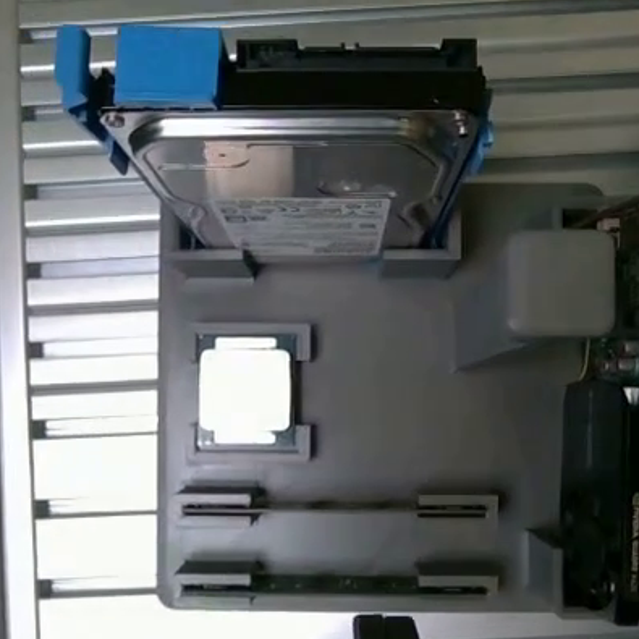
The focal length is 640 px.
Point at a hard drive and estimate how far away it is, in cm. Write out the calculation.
Position in the image: (287, 151)
Opposite edges: (99, 138), (482, 156)
Size in the image = √((482 - 99)² + (156 - 138)²) = 383 px
Actual size ≈ 10.9 cm
Depth = focal length × actual size / size in the image = 640 × 10.9 / 383 = 18.2 cm
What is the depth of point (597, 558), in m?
0.249
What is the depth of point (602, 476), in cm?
24.5
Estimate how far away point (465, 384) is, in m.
0.306
